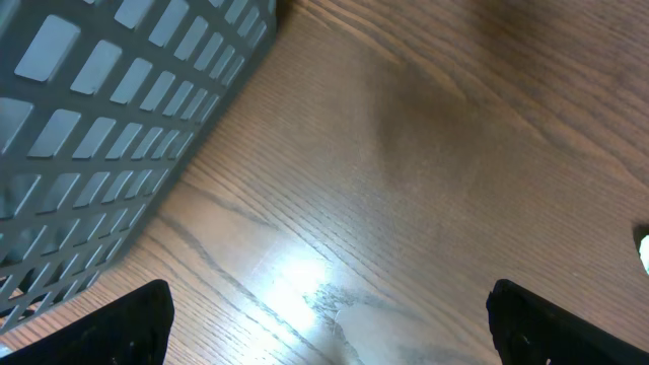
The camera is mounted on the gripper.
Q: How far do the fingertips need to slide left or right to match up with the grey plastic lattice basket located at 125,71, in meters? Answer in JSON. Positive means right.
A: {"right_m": -0.099}
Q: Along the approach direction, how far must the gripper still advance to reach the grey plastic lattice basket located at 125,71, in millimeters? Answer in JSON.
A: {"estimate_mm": 99}
